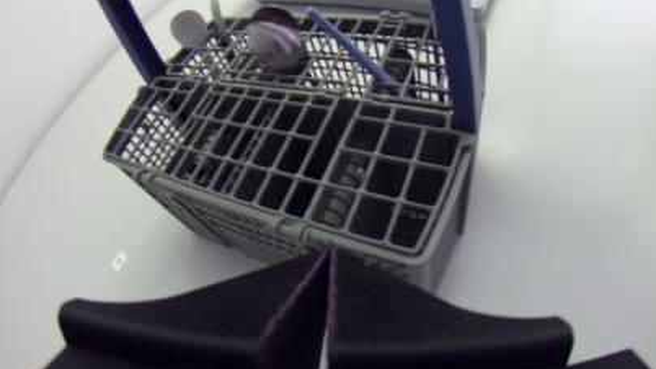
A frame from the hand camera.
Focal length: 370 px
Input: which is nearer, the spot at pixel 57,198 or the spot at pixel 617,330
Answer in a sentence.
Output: Depth-wise, of the spot at pixel 57,198 and the spot at pixel 617,330, the nearer is the spot at pixel 617,330.
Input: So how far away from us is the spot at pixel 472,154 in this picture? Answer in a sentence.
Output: From the viewpoint of this photo, the spot at pixel 472,154 is 0.168 m away.
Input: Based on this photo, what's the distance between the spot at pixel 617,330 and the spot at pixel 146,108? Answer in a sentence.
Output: As the crow flies, the spot at pixel 617,330 to the spot at pixel 146,108 is 0.361 m.
